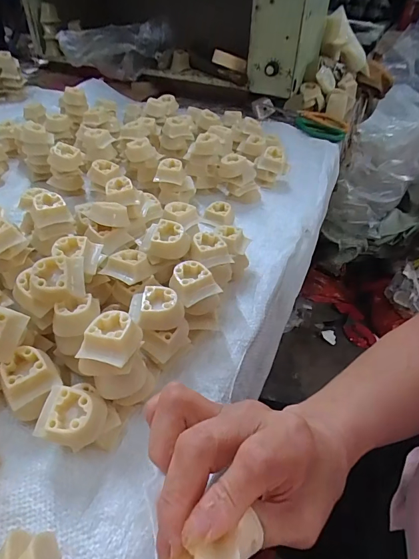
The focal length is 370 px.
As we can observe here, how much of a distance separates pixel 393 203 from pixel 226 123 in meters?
0.84

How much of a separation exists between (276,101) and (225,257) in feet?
1.89

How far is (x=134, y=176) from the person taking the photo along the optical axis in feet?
1.92

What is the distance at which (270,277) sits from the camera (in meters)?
0.43

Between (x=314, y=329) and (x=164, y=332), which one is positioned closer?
(x=164, y=332)

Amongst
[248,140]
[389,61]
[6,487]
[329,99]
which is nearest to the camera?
[6,487]

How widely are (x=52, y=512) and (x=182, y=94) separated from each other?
0.90 metres

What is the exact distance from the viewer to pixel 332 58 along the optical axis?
34.69 inches

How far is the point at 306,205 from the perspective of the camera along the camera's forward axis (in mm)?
559

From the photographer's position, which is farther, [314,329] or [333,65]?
[314,329]

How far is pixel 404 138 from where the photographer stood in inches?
47.41

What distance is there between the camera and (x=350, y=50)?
3.108 ft

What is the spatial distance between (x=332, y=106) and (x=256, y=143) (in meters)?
0.34

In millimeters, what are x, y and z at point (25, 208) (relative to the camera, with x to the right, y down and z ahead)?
(-213, -82, 427)

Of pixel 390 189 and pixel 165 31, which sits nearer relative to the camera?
pixel 165 31

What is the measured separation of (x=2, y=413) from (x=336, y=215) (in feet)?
3.77

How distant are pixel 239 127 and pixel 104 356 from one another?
504mm

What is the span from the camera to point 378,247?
132.7 centimetres

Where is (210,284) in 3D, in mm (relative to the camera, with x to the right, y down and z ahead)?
(0, 5, 337)

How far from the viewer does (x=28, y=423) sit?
11.38 inches

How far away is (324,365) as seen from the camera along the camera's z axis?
1217 millimetres

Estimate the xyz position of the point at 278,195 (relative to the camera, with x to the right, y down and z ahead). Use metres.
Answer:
(0.104, -0.126, 0.568)

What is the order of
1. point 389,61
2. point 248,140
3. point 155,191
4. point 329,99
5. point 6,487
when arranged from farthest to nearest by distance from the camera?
point 389,61 > point 329,99 > point 248,140 > point 155,191 > point 6,487
